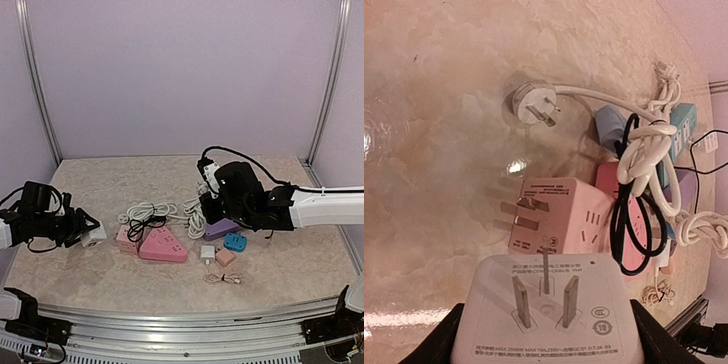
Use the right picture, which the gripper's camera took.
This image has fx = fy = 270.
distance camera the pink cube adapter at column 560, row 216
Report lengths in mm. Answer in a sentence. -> Relative to the camera, the pink cube adapter at column 560, row 216 sits at a depth of 178 mm.
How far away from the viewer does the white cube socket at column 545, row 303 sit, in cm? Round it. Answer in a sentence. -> The camera is separated from the white cube socket at column 545, row 303 by 8 cm.
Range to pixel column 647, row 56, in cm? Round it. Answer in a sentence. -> In camera coordinates, pixel column 647, row 56 has a depth of 40 cm.
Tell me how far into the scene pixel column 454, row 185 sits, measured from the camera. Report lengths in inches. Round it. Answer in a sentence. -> Seen from the camera, pixel column 454, row 185 lies at a depth of 7 in.
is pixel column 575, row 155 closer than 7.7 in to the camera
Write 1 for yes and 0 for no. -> 0
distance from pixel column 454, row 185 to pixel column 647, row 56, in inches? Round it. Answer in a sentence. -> In the real scene, pixel column 454, row 185 and pixel column 647, row 56 are separated by 15 in, point to point.
